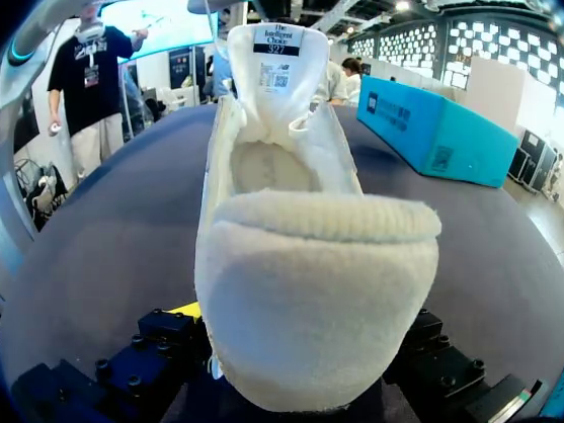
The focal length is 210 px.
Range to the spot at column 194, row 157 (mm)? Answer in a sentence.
It's about 328 millimeters away.

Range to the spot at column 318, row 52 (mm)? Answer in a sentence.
It's about 119 millimeters away.

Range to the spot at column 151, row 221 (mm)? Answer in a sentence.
It's about 203 millimeters away.

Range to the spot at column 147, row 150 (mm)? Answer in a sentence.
It's about 375 millimeters away.

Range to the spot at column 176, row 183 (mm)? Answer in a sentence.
It's about 263 millimeters away.

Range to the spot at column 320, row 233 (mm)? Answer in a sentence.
It's about 45 millimeters away.

